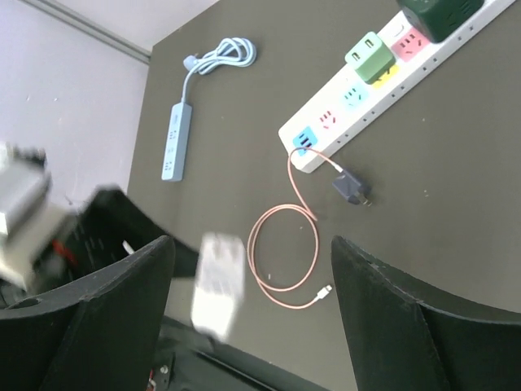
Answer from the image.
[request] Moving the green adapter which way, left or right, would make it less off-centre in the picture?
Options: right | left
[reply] left
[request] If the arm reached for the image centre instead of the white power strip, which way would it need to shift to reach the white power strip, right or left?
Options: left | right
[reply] right
